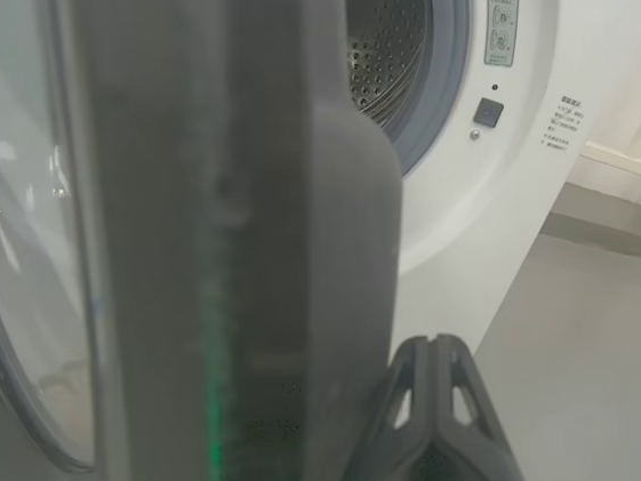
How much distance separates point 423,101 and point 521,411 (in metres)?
0.552

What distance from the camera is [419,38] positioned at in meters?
0.438

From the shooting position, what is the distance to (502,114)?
0.450m

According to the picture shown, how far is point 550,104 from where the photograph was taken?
1.416 ft

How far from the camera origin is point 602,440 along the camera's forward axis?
2.579ft

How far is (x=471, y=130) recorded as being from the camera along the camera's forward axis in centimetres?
45.9

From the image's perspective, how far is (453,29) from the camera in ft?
1.354

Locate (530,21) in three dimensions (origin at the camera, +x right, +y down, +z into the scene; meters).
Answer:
(0.157, -0.167, 0.409)

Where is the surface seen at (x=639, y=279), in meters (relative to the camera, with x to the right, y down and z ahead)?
(0.785, 0.099, 1.286)

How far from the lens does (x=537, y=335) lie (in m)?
0.980

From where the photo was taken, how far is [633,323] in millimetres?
1093

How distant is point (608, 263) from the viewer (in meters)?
1.322

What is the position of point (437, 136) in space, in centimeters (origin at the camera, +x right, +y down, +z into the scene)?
(9.5, -8.6, 46.5)
